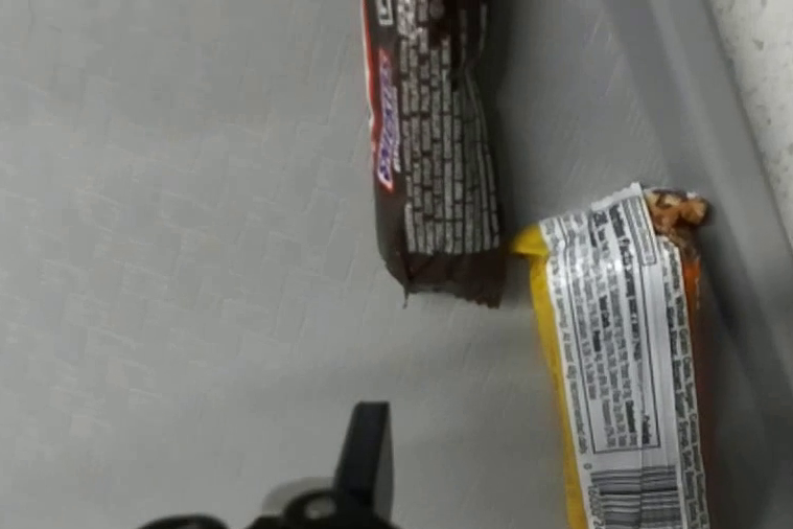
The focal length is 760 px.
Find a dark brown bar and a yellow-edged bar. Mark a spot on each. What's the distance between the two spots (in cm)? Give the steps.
Dark brown bar: at (440, 163), depth ≈ 17.8 cm
Yellow-edged bar: at (625, 393), depth ≈ 20.1 cm
Offset in the image plane ≈ 7.3 cm
Depth offset = 20.1 - 17.8 = 2.3 cm
Straight-line distance = sqrt(offset in the image plane^2 + depth offset^2) = sqrt(7.3^2 + 2.3^2) = 7.7 cm
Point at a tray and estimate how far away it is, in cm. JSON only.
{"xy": [173, 290], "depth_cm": 22.8}
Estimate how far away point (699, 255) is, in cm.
21.2
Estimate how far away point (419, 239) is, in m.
0.189
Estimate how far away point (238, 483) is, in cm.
25.2
